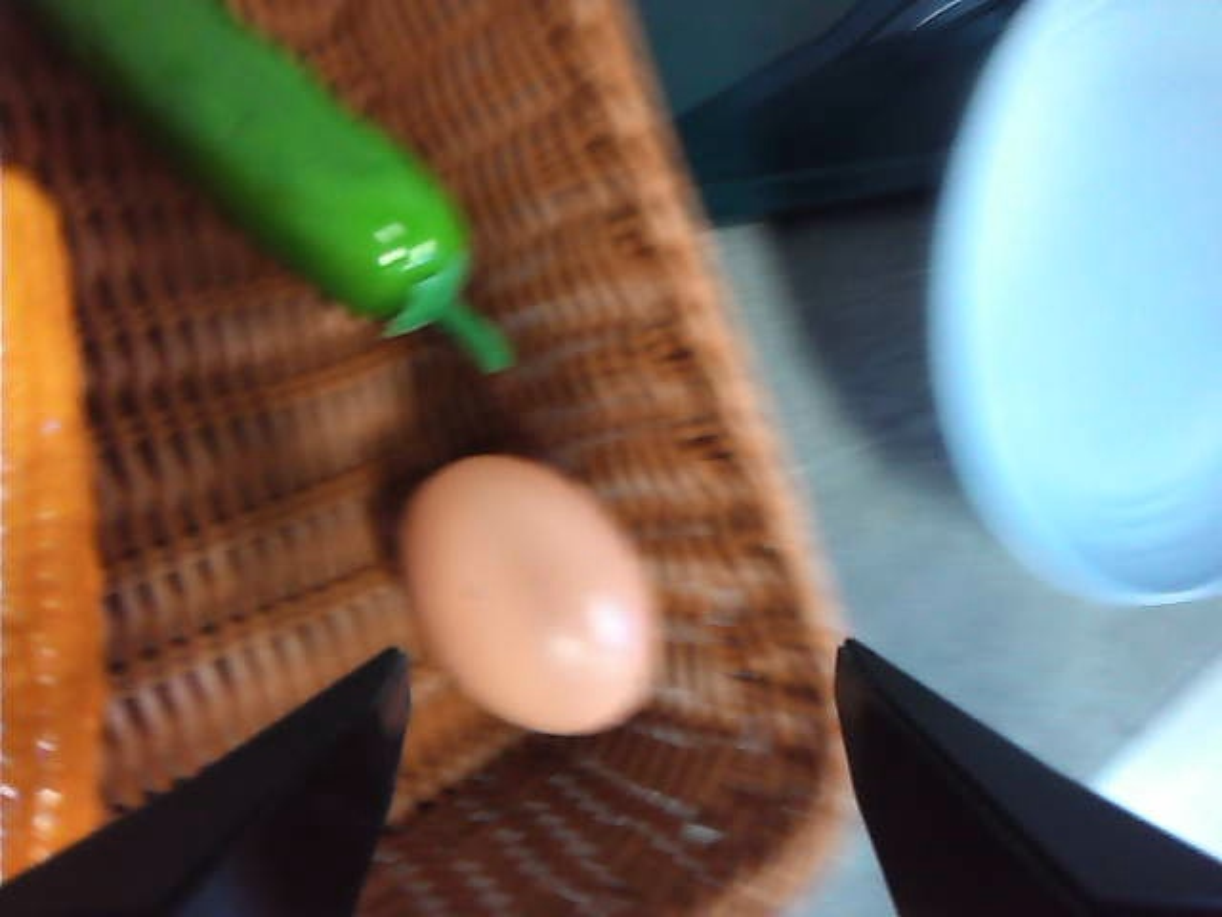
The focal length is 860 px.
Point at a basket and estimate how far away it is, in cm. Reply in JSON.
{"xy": [264, 430], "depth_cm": 18.2}
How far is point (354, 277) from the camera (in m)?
0.164
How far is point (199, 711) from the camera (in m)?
0.170
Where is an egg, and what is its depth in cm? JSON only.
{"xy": [527, 583], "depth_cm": 17.2}
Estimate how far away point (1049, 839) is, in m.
0.076
